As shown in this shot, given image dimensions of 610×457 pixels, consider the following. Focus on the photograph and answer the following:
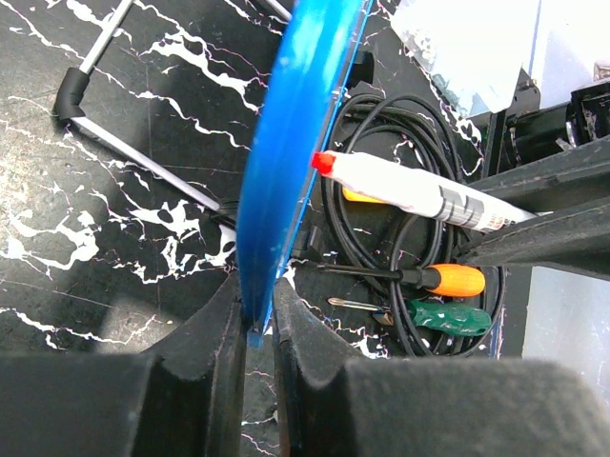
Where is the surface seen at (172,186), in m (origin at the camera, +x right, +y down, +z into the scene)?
(-0.075, -0.024, 0.227)

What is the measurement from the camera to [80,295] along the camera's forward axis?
0.625 feet

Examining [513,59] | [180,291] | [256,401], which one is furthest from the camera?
[513,59]

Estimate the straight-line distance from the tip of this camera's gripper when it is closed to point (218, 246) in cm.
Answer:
10.0

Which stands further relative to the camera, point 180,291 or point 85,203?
point 180,291

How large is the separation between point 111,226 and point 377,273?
17.4 cm

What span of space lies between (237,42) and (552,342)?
1.582 feet

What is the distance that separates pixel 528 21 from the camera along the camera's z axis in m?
0.450

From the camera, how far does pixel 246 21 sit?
27.2cm

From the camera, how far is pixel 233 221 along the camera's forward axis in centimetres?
24.9

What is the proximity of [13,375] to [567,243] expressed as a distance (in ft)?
0.460

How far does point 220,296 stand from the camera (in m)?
0.117

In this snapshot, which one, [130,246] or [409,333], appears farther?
[409,333]

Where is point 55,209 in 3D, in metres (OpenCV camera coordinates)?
(-0.120, -0.009, 0.187)

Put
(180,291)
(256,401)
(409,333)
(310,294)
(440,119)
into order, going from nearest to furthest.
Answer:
(180,291)
(256,401)
(310,294)
(409,333)
(440,119)

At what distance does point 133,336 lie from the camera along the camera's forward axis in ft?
0.672

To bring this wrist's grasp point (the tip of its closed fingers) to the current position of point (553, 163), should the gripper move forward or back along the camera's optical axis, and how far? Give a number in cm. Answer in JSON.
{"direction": "back", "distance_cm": 2.6}

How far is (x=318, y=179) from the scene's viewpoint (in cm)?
29.2

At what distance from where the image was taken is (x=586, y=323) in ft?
1.897

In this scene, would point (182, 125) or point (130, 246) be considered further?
point (182, 125)

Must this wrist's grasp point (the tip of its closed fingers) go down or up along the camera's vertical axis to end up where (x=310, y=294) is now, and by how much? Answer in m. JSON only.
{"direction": "down", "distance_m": 0.026}

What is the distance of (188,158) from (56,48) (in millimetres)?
85

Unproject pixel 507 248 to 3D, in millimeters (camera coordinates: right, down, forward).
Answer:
(57, 6, 123)

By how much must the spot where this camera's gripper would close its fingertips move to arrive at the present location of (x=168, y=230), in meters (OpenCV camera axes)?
(-0.059, -0.018, 0.074)

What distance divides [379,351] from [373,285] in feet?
0.176

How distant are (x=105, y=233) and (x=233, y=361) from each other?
5.61 inches

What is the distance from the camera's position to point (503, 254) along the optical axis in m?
0.125
